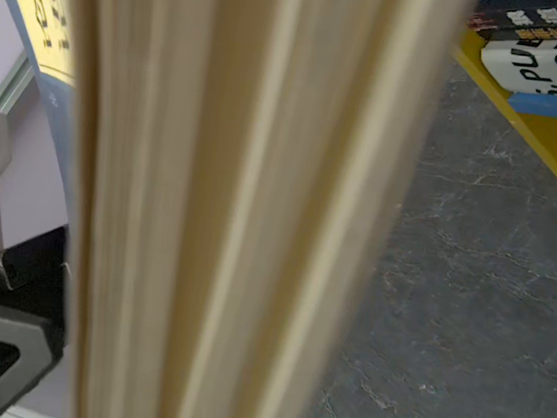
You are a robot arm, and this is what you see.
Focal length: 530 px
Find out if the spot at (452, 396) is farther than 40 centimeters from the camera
Yes
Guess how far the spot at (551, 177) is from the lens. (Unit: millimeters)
I'd say 528 millimeters.
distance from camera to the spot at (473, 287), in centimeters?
Somewhere near 51.6 centimeters.
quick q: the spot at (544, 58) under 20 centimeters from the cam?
No
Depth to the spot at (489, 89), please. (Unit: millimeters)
394 millimeters, roughly.
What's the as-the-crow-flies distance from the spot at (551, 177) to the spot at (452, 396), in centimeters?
Roughly 19.3 centimeters.
